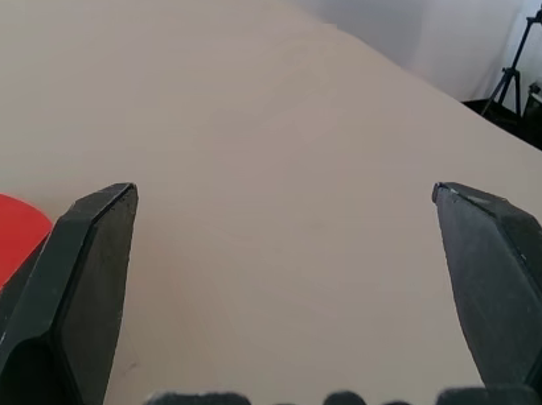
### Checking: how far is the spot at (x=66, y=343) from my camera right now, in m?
0.08 m

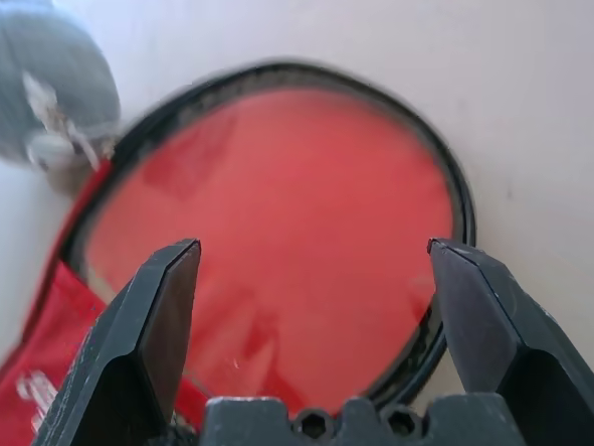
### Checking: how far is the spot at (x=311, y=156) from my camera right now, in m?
0.19 m

